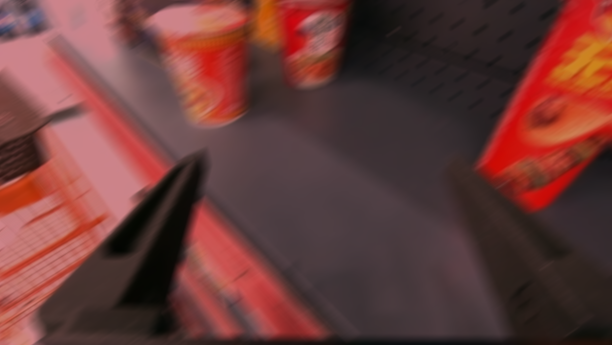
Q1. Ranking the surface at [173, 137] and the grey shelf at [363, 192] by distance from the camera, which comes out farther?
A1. the surface at [173, 137]

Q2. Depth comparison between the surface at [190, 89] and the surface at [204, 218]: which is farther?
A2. the surface at [190, 89]

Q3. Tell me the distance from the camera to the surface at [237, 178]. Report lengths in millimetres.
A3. 307 millimetres

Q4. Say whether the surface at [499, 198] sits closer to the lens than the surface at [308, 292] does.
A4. yes

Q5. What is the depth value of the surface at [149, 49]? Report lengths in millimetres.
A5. 504 millimetres

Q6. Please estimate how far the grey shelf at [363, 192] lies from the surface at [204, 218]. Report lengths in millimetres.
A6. 149 millimetres

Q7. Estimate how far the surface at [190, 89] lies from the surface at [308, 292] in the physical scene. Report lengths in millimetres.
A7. 246 millimetres

